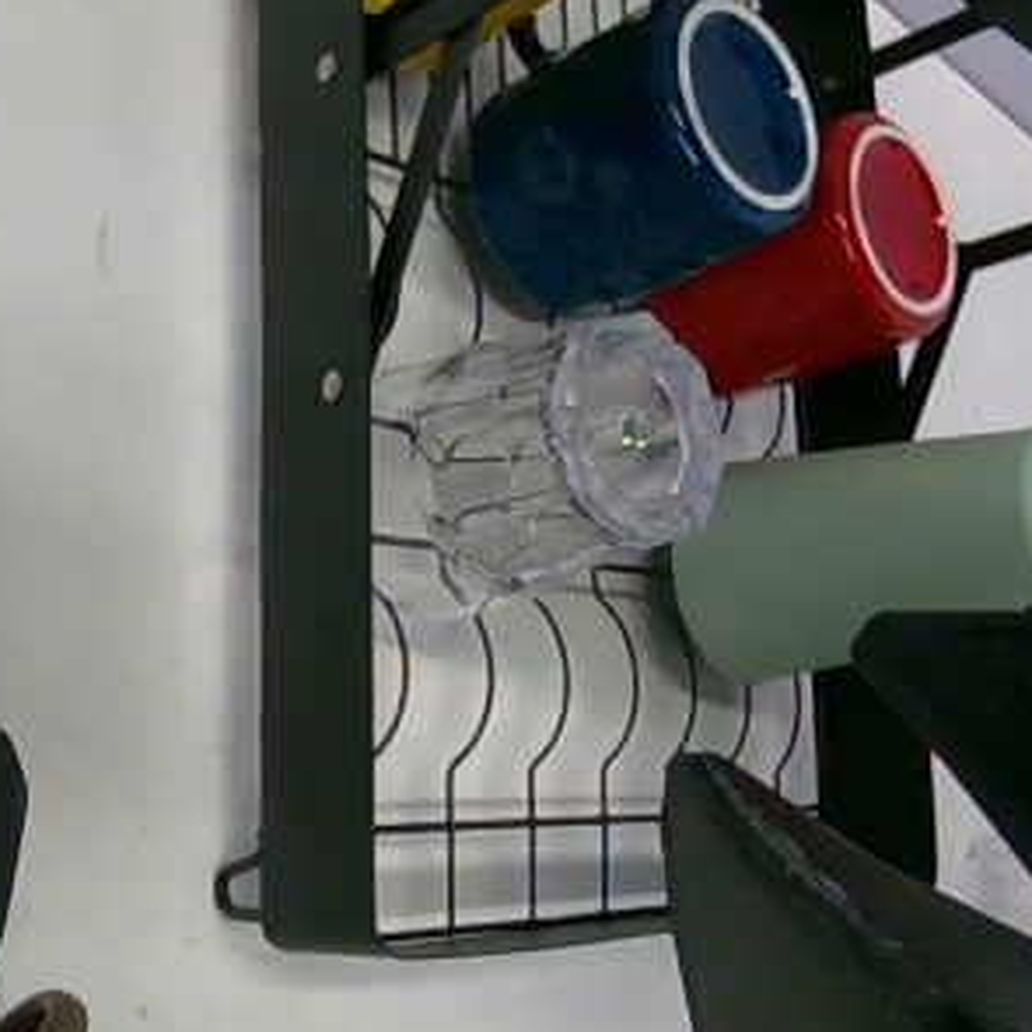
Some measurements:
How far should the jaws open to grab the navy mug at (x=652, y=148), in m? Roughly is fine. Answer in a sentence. The navy mug at (x=652, y=148) measures 0.08 metres across.
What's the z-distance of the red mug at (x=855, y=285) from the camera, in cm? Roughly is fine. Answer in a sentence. In this image, the depth of the red mug at (x=855, y=285) is roughly 47 centimetres.
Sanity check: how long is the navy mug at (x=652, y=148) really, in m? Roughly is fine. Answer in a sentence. Measured end to end, the navy mug at (x=652, y=148) is approximately 0.12 metres.
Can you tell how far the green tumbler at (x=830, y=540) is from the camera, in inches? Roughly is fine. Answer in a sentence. In this image, the depth of the green tumbler at (x=830, y=540) is roughly 18 inches.
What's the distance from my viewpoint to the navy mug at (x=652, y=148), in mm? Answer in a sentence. The navy mug at (x=652, y=148) is at a depth of 418 millimetres.
